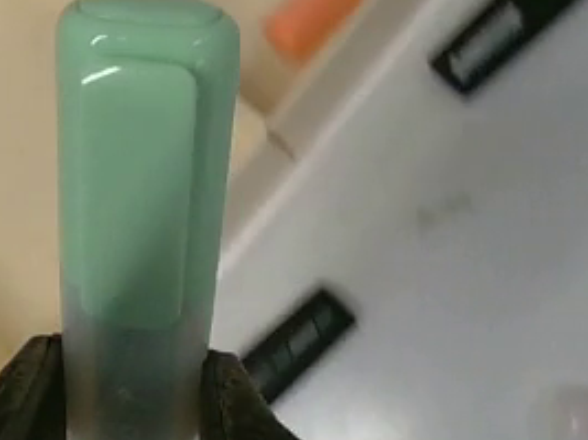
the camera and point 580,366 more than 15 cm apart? yes
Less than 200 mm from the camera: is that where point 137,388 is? yes
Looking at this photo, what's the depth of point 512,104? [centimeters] around 38.1 cm
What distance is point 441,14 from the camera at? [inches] around 15.3 in
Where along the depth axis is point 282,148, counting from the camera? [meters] around 0.360 m
